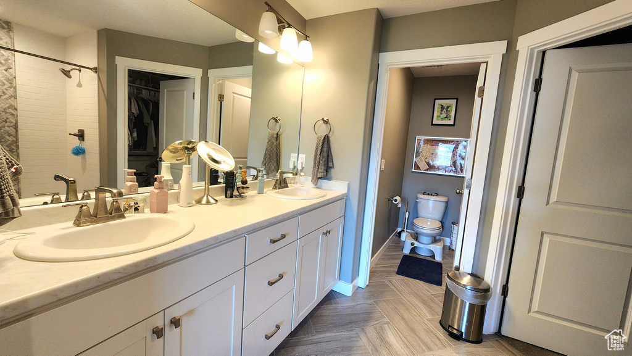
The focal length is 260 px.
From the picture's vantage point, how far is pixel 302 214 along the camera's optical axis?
1605 millimetres

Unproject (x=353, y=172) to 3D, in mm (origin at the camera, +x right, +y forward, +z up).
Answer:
(317, 2205, 47)

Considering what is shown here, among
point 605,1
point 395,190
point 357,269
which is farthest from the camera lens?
point 395,190

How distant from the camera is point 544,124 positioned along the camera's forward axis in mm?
1658

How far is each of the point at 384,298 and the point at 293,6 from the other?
8.45 ft

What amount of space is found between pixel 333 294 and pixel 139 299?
180 centimetres

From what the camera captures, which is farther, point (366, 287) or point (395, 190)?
point (395, 190)

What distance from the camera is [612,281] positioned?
1.55 metres

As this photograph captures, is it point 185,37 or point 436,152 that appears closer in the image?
point 185,37

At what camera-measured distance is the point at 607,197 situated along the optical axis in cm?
155

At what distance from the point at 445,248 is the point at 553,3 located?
295 cm

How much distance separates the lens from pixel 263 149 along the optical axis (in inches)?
85.3

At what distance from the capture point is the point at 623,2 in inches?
46.5

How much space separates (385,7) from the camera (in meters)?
1.98

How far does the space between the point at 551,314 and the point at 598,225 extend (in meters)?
0.66

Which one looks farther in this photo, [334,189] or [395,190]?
[395,190]

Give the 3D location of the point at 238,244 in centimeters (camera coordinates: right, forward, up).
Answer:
(-34, 113, -29)

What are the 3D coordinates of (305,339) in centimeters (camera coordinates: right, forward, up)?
(-7, 173, -108)

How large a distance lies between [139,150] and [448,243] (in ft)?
12.6

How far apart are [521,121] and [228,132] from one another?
1.95 m

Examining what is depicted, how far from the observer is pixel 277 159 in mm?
2326

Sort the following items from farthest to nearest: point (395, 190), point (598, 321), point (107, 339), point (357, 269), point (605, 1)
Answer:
point (395, 190)
point (357, 269)
point (598, 321)
point (605, 1)
point (107, 339)

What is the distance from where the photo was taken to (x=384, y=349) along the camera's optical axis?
1700 millimetres
